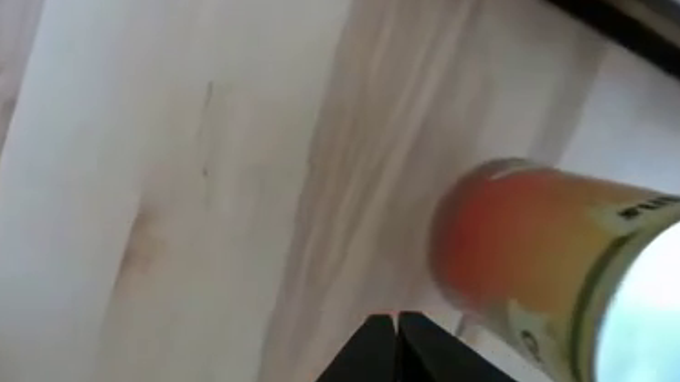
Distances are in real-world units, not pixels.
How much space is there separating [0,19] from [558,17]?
0.194 meters

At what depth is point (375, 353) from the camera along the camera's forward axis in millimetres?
85

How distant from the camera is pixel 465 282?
0.706 feet

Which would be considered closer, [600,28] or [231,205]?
[231,205]

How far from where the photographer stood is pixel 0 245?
191 mm

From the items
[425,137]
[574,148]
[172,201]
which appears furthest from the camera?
[574,148]

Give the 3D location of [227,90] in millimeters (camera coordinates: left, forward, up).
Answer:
(38, 204, 34)

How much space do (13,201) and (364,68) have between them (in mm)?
126

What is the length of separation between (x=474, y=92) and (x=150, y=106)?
11.8 cm

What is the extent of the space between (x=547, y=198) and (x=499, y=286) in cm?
3.2

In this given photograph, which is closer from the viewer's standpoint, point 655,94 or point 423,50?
point 423,50

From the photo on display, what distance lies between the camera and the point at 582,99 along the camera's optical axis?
244mm

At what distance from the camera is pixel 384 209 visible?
0.746 ft

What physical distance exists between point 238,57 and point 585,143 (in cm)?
14.6

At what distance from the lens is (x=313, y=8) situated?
20.8 cm

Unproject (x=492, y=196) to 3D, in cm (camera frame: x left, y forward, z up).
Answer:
(-5.5, 21.4, -0.2)

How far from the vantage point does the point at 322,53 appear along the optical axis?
8.31 inches

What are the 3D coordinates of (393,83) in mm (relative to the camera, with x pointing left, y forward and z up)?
(-20, 220, 39)

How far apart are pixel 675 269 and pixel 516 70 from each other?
0.346 ft

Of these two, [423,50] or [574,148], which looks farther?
[574,148]

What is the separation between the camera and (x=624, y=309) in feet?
0.497

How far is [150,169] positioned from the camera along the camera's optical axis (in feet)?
0.658

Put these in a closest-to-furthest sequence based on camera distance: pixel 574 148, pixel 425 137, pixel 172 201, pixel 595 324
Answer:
pixel 595 324
pixel 172 201
pixel 425 137
pixel 574 148
